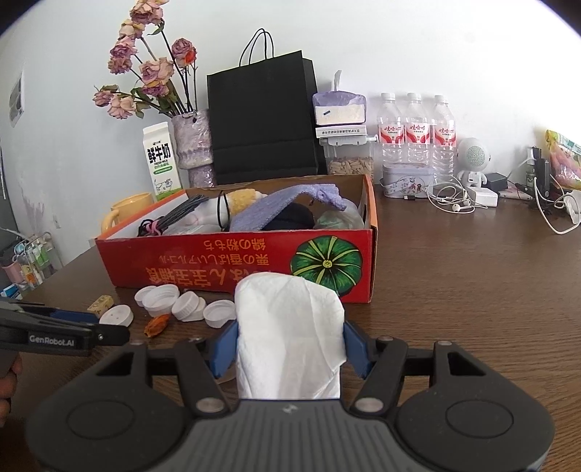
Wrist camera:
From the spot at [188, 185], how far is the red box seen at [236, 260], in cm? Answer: approximately 59.3 cm
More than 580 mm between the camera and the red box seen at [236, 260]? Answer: no
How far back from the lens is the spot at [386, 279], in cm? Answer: approximately 26.3 cm
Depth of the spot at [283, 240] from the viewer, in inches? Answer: approximately 8.5 in
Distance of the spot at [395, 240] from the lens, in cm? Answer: approximately 34.2 cm
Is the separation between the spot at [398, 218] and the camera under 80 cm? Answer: yes
